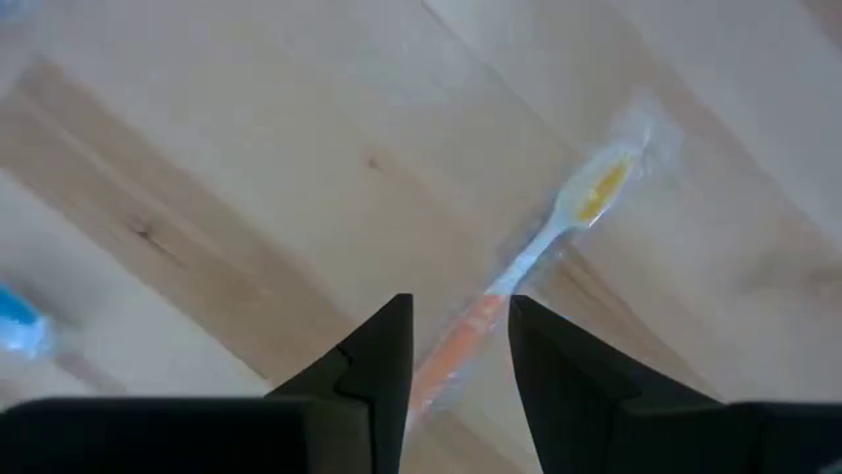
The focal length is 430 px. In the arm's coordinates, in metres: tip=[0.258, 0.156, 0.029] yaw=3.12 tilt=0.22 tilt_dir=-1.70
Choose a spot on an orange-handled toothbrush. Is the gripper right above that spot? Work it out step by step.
Orange-handled toothbrush: pixel (476, 320)
Spot straight below the gripper: (447, 272)
Gap right in the image ≈ 0.010 m
Gap up in the image ≈ -0.018 m
Image right, in the arm's axes = (cos(yaw), sin(yaw)) = (cos(3.12), sin(3.12)) = (-1.000, 0.022)
Image up, in the arm's axes = (-sin(yaw), cos(yaw)) = (-0.022, -1.000)
Move = gap right × image right + gap up × image up = 0.010 × (-1.000, 0.022) + (-0.018) × (-0.022, -1.000) = (-0.010, 0.018) m
Target = tip + move = (0.258, 0.156) + (-0.010, 0.018) = (0.248, 0.174) m
Distance to move = √((-0.010)² + 0.018²) = 0.021 m
Lined up (within 0.02 m)? 0.021 ≥ 0.02, so no
